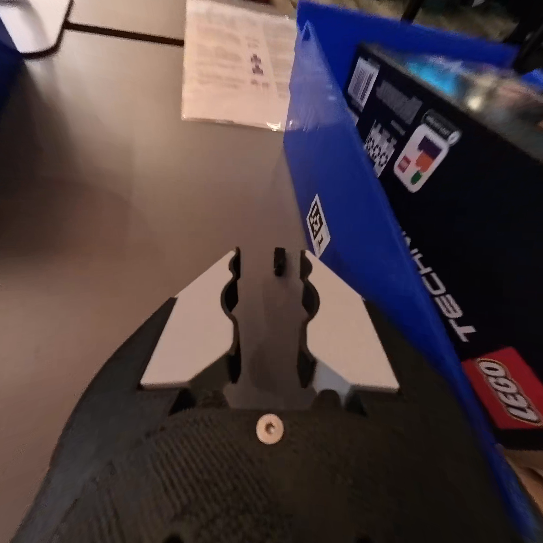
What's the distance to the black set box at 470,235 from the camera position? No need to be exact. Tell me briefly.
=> 0.11 m from the camera.
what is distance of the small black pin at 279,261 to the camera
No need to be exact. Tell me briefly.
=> About 0.18 m.
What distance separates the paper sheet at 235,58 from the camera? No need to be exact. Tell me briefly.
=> Depth: 0.30 m.
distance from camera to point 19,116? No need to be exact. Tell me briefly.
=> Roughly 0.20 m from the viewpoint.
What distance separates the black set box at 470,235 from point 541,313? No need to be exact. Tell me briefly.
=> 0.04 m or so.
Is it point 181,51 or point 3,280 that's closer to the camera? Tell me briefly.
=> Closer: point 3,280
